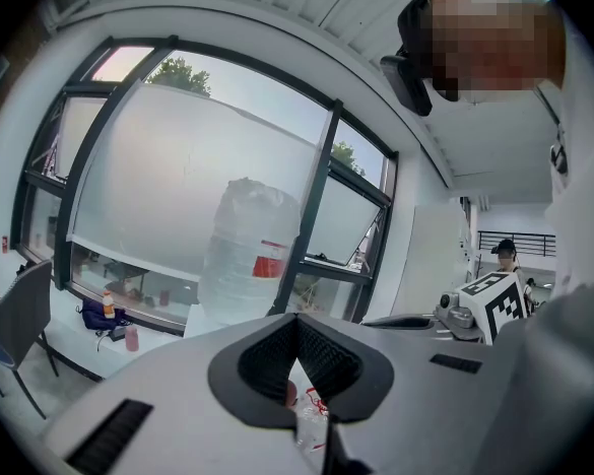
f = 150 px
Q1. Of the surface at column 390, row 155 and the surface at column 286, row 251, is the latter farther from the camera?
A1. no

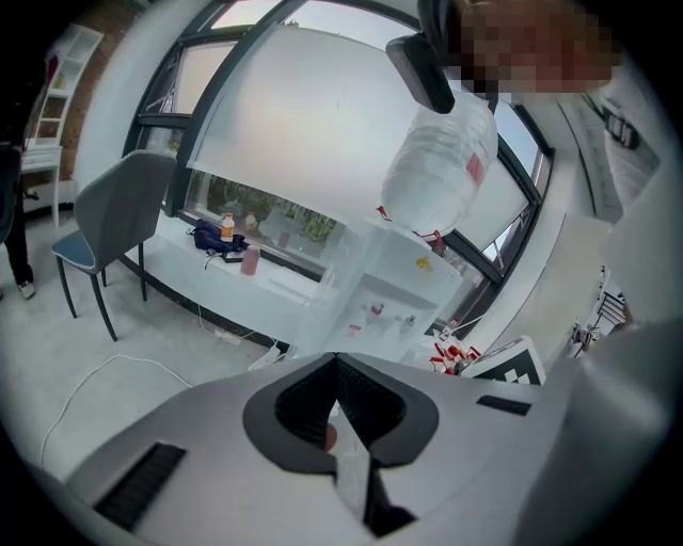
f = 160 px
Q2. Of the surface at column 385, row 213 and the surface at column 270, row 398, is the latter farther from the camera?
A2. no

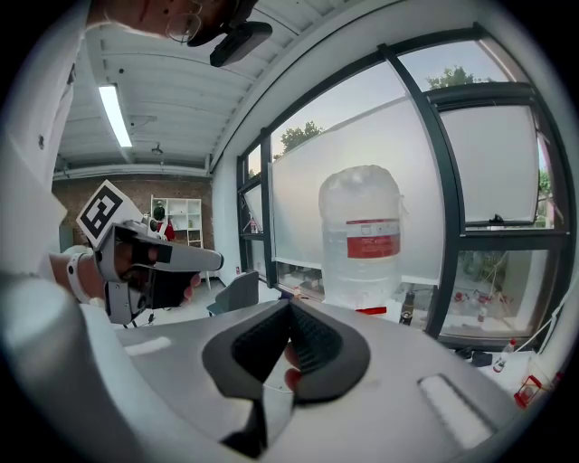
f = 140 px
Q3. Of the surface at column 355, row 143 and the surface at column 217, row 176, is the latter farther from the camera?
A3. yes

